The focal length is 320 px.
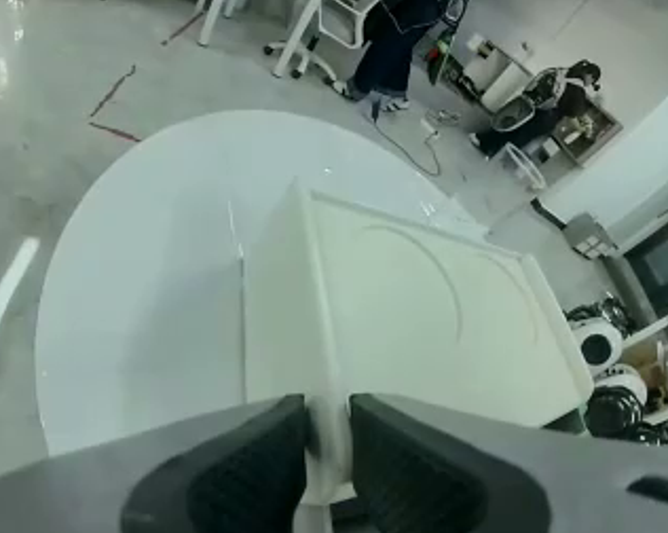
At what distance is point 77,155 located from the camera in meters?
0.84

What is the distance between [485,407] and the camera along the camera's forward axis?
0.15m

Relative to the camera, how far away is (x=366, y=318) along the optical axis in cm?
14.0

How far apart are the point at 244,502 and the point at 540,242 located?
3361 mm

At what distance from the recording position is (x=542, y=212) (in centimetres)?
331.4

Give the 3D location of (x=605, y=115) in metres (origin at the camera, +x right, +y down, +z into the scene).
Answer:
(2.896, -1.534, 2.581)

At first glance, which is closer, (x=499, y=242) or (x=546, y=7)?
(x=499, y=242)

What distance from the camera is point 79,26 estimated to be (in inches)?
43.32

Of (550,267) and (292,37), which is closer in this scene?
(292,37)

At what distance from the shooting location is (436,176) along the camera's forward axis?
2182mm

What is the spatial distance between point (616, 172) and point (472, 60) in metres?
2.38

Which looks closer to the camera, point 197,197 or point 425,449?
point 425,449

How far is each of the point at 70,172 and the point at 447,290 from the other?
1137 mm

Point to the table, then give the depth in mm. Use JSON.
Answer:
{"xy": [138, 271], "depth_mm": 169}

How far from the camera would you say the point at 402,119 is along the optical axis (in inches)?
96.48

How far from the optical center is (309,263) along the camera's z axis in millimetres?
137

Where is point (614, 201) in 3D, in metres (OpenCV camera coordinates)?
(3.404, -0.716, 3.132)

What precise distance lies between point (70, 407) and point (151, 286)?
0.08 meters
